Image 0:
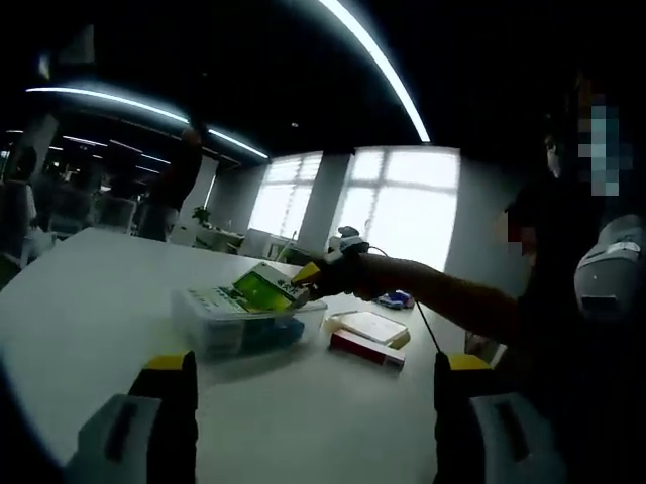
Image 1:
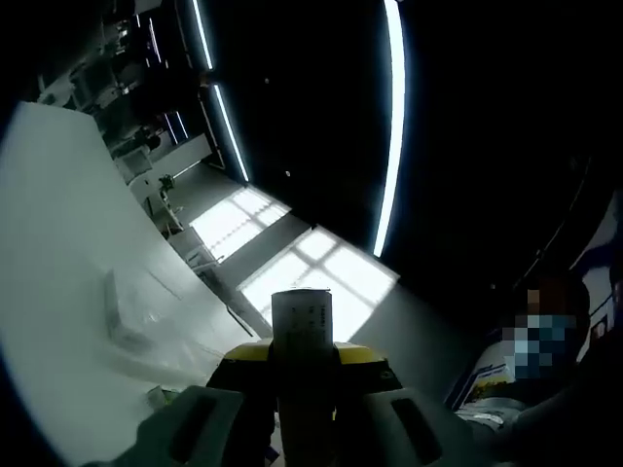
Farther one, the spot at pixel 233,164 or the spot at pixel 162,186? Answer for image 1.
the spot at pixel 233,164
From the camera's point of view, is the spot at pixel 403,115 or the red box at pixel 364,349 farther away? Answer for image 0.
the spot at pixel 403,115
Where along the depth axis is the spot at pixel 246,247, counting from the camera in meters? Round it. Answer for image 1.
3.6 m
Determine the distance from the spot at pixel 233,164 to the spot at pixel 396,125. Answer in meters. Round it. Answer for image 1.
4.8 m
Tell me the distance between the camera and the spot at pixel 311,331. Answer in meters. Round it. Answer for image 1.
0.1 m
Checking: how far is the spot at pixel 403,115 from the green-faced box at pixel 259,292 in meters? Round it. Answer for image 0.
3.1 m
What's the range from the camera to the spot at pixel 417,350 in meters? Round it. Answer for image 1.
2.1 m
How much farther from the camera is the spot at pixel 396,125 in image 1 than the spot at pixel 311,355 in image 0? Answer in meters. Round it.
1.0 m
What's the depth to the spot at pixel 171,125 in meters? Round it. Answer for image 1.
4.1 m
